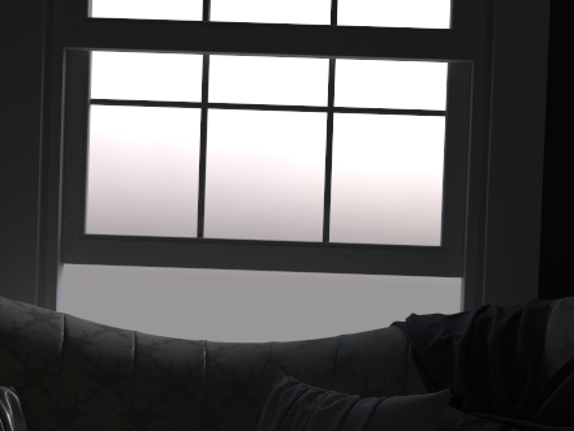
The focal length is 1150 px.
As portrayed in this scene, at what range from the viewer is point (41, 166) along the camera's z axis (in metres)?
3.88

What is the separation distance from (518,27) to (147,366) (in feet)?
5.42

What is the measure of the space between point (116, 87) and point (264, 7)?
57 centimetres

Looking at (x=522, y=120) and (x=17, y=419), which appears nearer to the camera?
(x=17, y=419)

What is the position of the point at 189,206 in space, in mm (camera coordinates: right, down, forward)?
(-332, -29, 3957)

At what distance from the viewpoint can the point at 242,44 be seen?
12.8 feet

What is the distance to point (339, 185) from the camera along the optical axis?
3944 mm

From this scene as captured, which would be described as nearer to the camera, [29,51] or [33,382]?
[33,382]

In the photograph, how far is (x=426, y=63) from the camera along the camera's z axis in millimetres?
3959

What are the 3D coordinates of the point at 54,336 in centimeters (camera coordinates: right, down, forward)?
(-68, 35, 334)

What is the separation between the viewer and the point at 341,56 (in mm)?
3895

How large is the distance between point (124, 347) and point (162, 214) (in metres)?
0.71

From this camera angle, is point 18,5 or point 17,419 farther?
point 18,5

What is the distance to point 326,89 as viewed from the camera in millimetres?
3965

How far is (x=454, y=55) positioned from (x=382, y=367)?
46.2 inches

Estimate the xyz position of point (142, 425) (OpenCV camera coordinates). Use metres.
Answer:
(-0.41, 0.59, 3.23)

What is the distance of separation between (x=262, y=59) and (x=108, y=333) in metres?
1.14

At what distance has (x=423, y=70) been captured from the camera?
3.96 meters

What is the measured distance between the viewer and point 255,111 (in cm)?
397

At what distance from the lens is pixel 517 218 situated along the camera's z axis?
3.81 meters

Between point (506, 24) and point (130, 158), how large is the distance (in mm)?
1331
